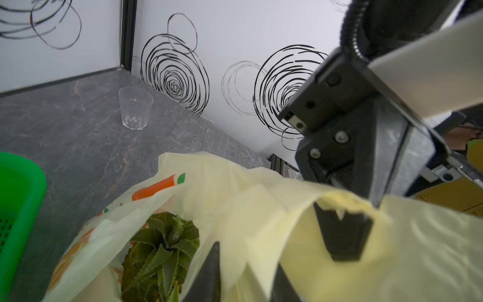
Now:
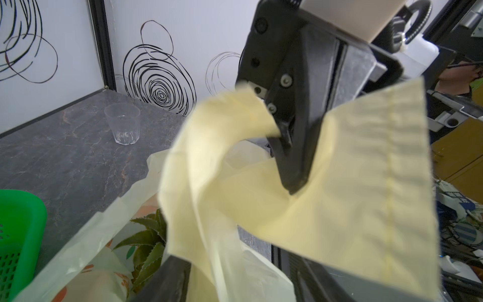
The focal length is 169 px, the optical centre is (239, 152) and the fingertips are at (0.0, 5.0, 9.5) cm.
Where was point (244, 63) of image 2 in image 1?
[298, 102]
